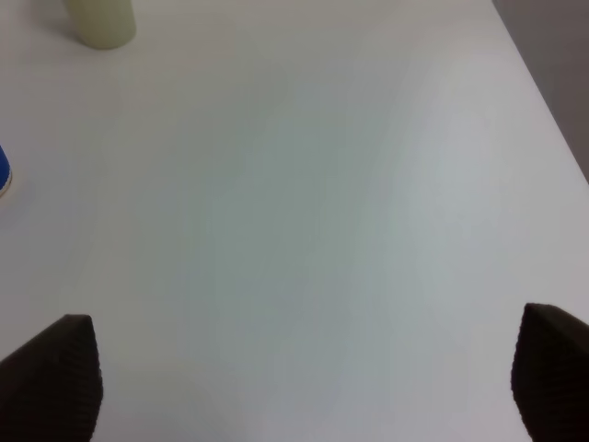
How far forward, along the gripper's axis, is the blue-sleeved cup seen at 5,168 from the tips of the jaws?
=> 287 mm
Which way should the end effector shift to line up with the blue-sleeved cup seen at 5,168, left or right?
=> left
